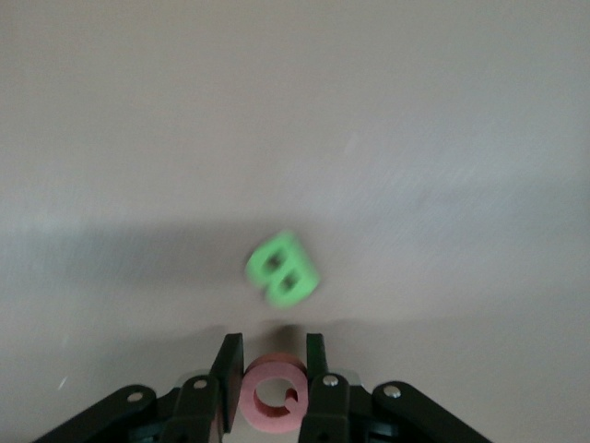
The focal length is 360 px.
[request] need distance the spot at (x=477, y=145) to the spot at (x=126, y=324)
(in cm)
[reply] Around 19.7 centimetres.
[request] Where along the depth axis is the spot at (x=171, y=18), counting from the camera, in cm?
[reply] Around 17.8 centimetres.
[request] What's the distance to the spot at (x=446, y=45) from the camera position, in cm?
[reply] Around 18.0 centimetres.
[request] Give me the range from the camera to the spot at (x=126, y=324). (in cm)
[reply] Around 17.5 centimetres.
